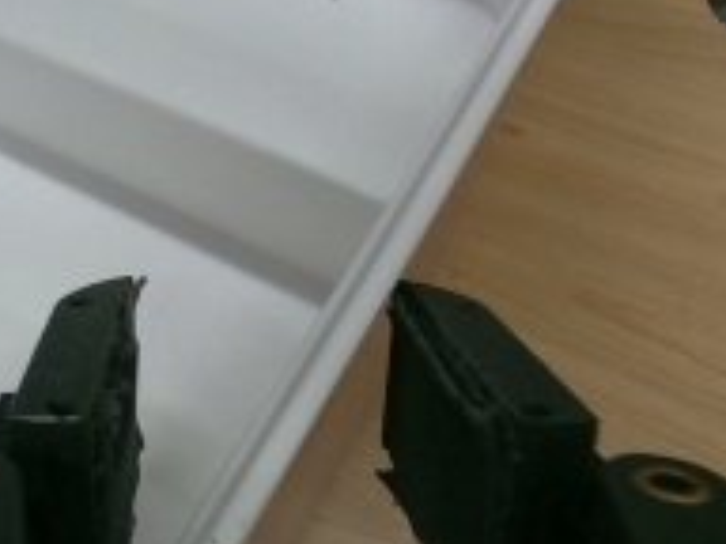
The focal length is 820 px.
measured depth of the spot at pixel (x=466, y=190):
0.28 m
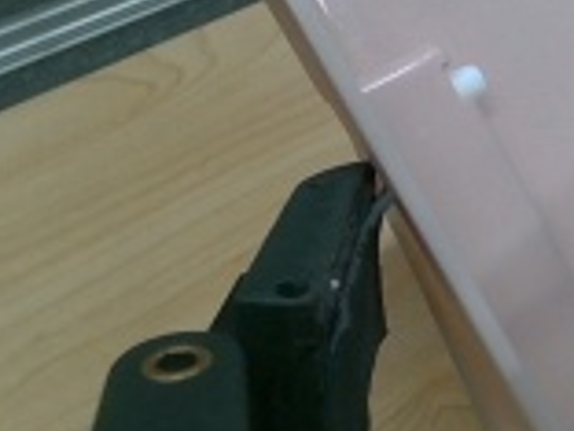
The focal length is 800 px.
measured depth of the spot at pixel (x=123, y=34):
1.15 m
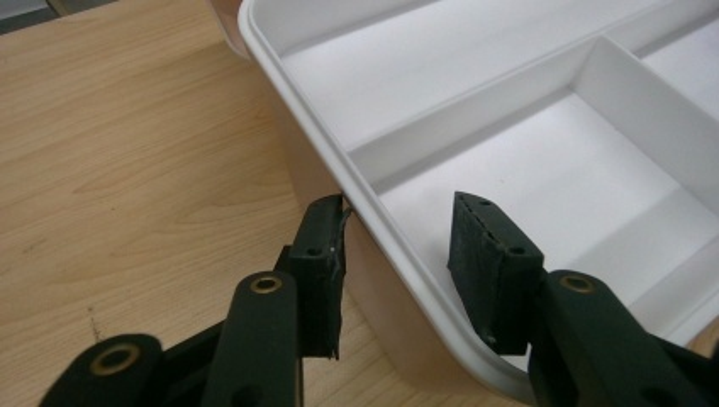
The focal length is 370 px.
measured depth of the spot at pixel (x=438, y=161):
0.12 m
